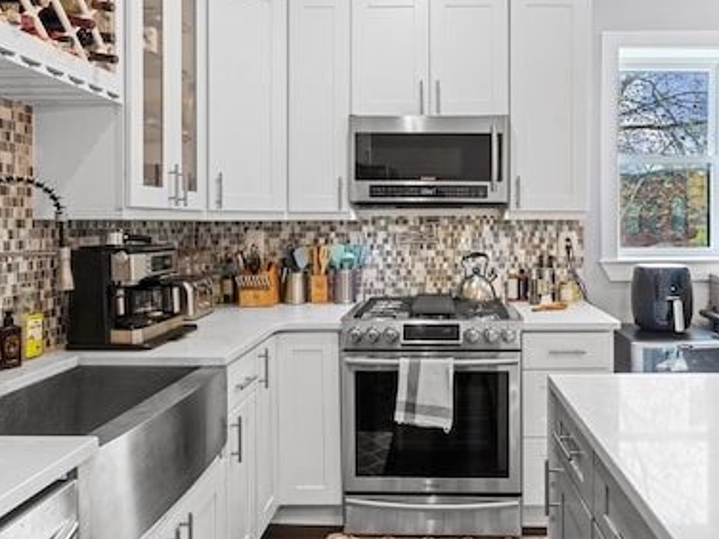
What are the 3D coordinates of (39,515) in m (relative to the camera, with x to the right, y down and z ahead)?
(-0.54, 0.41, 1.20)

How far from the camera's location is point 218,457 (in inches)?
87.3

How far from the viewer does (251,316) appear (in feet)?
10.2

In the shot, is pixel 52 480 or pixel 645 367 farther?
pixel 645 367

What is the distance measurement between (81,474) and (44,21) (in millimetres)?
1175

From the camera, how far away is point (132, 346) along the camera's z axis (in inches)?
91.6

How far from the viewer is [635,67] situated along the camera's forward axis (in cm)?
356

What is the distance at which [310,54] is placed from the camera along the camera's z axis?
10.6 ft

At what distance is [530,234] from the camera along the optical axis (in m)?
3.47

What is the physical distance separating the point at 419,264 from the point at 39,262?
1.81 metres

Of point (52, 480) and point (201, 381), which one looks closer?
point (52, 480)

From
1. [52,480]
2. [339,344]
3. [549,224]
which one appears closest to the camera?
[52,480]

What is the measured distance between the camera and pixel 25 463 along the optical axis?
1.24 m

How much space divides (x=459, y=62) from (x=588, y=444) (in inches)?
87.8

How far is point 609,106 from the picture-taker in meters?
3.45

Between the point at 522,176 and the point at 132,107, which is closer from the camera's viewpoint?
the point at 132,107

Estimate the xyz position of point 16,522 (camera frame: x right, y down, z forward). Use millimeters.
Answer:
(-543, 402, 1132)

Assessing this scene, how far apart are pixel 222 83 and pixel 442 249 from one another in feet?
4.46

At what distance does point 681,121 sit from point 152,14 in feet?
9.08

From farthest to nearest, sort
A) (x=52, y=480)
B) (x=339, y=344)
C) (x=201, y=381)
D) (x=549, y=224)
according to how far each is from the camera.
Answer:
1. (x=549, y=224)
2. (x=339, y=344)
3. (x=201, y=381)
4. (x=52, y=480)

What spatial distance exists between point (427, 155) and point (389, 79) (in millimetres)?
419

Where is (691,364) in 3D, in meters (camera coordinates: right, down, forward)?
(1.58, 0.45, 3.09)

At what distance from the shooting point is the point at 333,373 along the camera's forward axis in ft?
9.59
